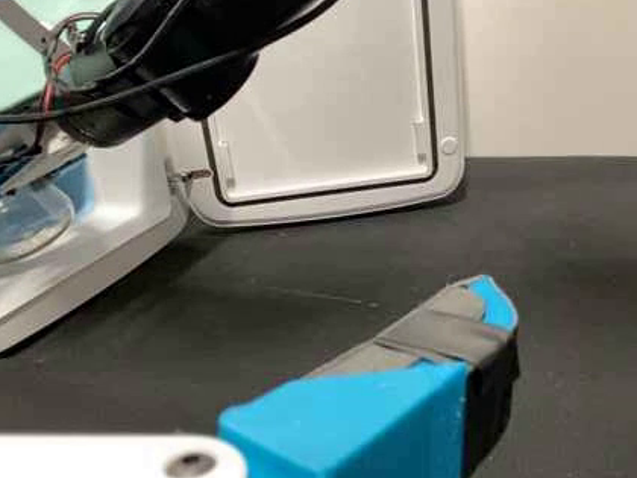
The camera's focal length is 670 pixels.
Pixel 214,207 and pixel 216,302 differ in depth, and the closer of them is pixel 216,302.
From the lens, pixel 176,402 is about 0.41 m away.
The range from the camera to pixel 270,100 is 0.63 m.
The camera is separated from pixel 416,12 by 0.59 m.
